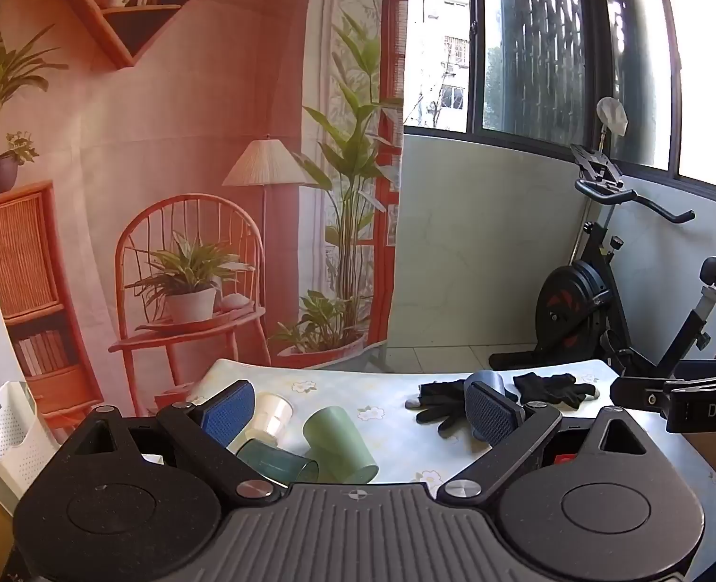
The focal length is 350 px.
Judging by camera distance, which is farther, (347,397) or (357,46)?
(357,46)

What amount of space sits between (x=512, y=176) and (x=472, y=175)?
0.643 ft

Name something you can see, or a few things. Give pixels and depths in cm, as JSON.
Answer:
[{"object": "translucent teal cup", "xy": [276, 462], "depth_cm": 38.6}]

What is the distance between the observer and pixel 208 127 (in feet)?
2.27

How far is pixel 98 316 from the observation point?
655 mm

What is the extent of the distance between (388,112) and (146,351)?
3.176 ft

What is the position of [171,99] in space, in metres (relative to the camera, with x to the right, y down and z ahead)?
(-0.408, -0.423, 0.609)

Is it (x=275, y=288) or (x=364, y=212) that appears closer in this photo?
(x=275, y=288)

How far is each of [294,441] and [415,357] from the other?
1156 mm

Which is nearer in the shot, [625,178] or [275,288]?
[275,288]

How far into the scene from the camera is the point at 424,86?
1.31 meters

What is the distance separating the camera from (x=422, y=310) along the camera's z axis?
1.55 metres

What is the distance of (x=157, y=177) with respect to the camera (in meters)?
0.66

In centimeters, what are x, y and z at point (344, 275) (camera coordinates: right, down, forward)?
(-4.3, -4.8, 109.7)

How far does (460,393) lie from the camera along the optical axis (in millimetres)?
564

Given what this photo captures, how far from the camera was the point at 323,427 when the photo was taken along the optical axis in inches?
16.54

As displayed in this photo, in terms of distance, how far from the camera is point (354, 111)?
3.011ft

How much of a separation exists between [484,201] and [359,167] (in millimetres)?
667
